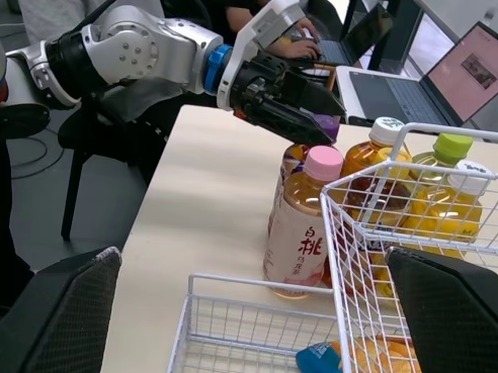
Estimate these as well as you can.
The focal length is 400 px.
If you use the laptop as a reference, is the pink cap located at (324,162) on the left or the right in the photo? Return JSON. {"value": "left"}
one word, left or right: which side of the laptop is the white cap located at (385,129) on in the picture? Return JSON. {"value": "left"}
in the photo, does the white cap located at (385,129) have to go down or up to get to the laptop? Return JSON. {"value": "up"}
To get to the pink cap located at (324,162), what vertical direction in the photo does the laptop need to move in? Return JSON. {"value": "down"}
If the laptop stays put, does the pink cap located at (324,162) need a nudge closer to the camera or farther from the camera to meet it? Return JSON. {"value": "farther"}
